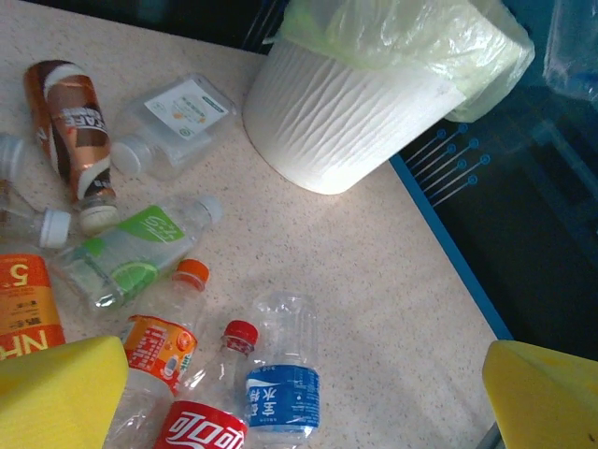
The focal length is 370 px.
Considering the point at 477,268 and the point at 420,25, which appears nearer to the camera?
the point at 420,25

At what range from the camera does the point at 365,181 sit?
2.099 ft

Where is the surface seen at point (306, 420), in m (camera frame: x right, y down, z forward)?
(0.006, 0.158, 0.292)

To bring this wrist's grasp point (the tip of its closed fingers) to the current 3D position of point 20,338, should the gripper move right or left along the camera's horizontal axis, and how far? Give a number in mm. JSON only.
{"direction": "left", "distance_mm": 172}

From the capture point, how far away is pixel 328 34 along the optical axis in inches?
15.01

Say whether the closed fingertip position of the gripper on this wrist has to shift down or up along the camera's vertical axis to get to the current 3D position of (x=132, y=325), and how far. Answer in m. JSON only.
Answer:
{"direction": "down", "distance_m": 0.043}

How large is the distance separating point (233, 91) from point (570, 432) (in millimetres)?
573

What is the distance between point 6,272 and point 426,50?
38.3cm

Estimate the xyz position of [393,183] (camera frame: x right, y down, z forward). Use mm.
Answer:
(180, -76, 691)

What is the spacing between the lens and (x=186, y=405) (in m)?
0.262

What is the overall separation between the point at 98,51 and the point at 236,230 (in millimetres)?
288

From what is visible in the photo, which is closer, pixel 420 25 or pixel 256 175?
pixel 420 25

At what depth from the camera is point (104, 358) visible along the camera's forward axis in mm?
84

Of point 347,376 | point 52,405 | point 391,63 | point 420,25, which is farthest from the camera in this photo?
point 347,376

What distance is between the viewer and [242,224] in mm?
439

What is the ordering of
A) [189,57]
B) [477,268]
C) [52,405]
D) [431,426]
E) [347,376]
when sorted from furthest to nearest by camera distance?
[477,268]
[189,57]
[431,426]
[347,376]
[52,405]

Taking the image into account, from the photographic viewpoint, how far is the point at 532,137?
23.72 inches

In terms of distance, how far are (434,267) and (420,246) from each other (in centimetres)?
4.2

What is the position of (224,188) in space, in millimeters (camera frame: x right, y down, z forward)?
(-92, -44, 453)

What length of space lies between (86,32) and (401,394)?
1.963 ft

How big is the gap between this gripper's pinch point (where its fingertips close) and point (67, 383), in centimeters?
5.2

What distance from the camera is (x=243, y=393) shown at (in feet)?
0.982

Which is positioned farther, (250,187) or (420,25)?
(250,187)

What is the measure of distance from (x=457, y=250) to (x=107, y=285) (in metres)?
0.623

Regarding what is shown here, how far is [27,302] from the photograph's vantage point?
0.233 m

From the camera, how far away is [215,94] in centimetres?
45.2

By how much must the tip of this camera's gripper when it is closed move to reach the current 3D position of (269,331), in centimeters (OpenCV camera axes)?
(-3.1, 7.5, 27.6)
